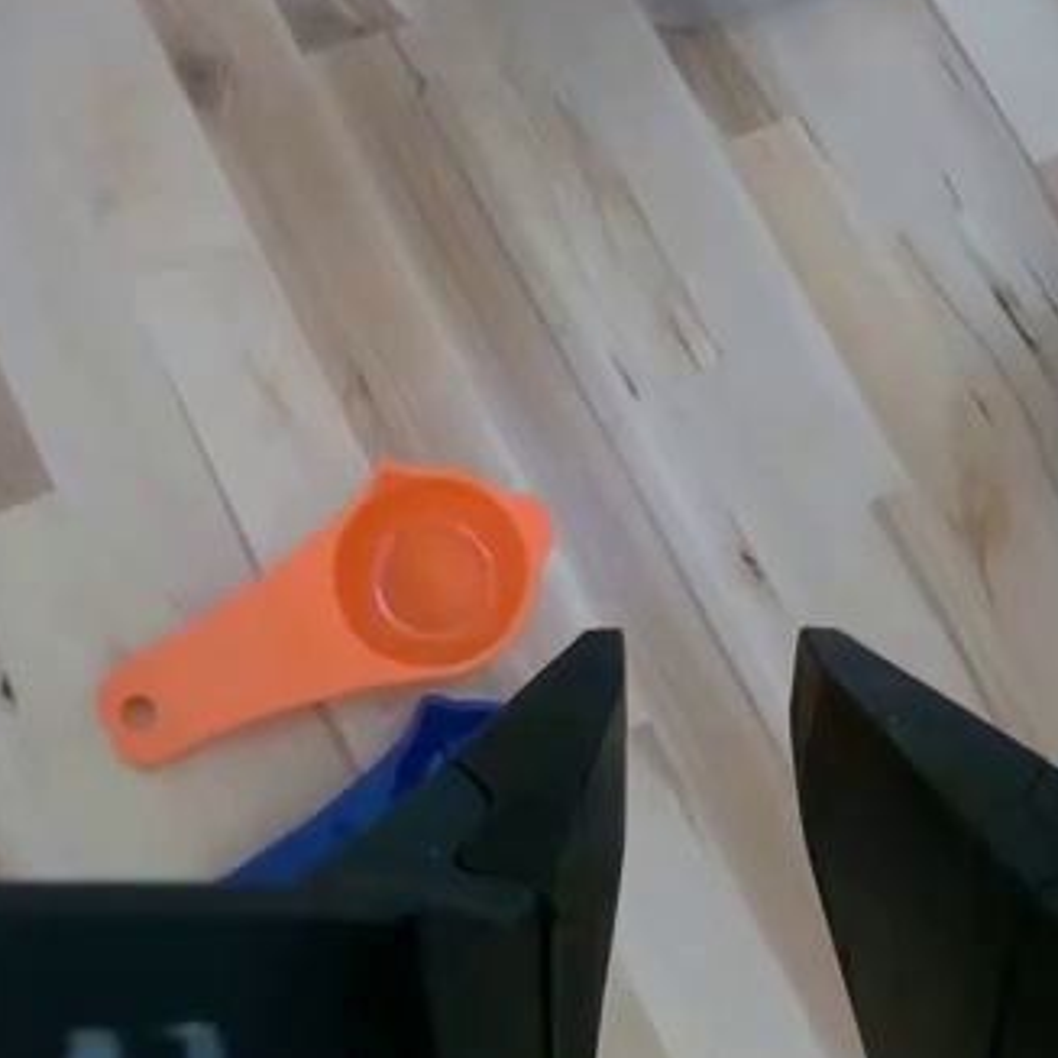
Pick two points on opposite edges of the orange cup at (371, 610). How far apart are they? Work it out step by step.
Real size ≈ 11.4 cm
Edge pixels: (200, 743), (520, 495)
Size in the image = sqrt((520 - 200)^2 + (743 - 495)^2) = 405 px
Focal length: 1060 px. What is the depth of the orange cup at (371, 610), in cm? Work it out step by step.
Distance = focal length * real size / size in the image = 1060 * 11.4 / 405 = 29.8 cm
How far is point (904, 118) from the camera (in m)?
0.430
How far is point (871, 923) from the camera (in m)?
0.082
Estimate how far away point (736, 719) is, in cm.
34.9
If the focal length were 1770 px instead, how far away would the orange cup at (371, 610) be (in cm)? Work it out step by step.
Distance = focal length * real size / size in the image = 1770 * 11.4 / 405 = 49.8 cm
